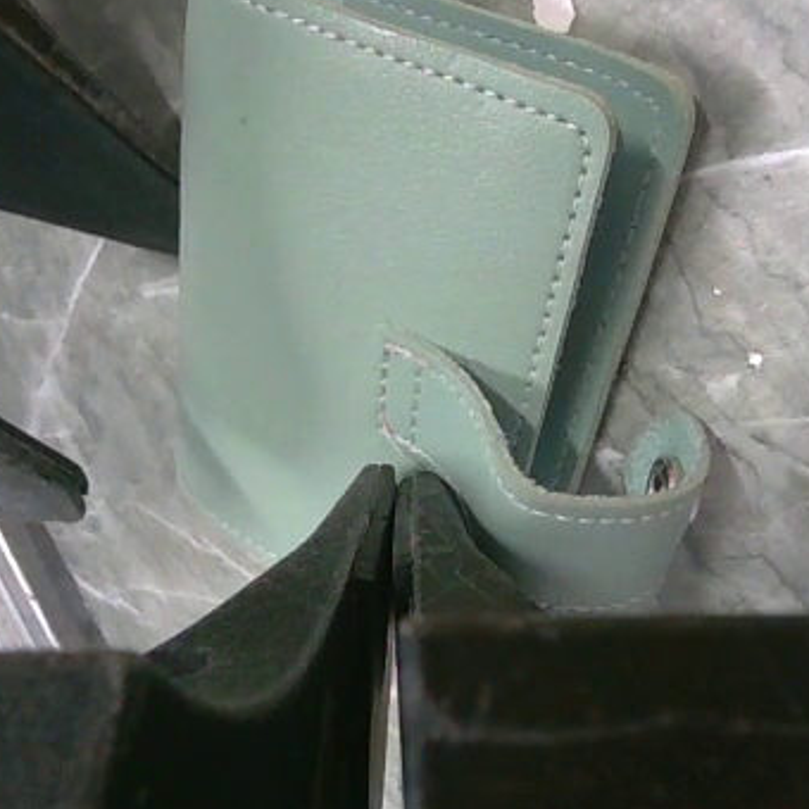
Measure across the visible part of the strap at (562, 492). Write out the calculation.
Real span ≈ 4.4 cm
Opposite edges: (401, 450), (689, 525)
Apparent span = sqrt((689 - 401)^2 + (525 - 450)^2) = 298 px
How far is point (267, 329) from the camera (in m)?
0.16
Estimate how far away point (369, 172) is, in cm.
12.9
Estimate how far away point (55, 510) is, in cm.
14.6
